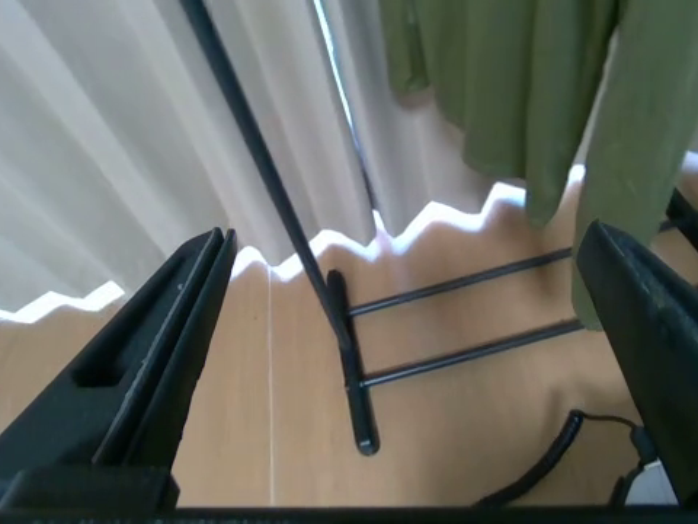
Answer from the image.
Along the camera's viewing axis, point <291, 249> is one hundred twelve centimetres out.
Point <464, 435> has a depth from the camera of eighty-two centimetres.
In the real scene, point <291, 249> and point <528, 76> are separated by seventy-two centimetres, point to point.
